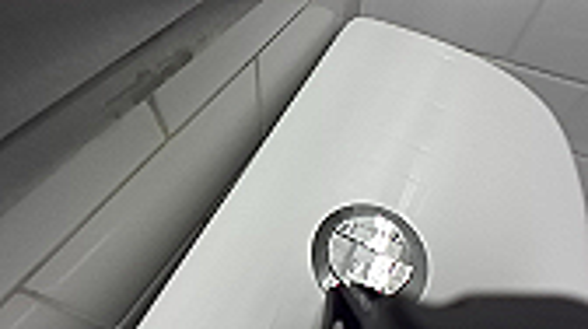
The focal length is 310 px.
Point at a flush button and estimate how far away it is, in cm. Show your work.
Position in the image: (369, 250)
Opposite edges: (312, 242), (424, 255)
Apparent span = √((424 − 312)² + (255 − 242)²) = 113 px
Real span ≈ 6.1 cm
Depth = focal length × real span / apparent span = 310 × 6.1 / 113 = 16.7 cm
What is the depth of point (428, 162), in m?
0.21
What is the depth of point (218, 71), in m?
0.18
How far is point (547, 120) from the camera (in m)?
0.23
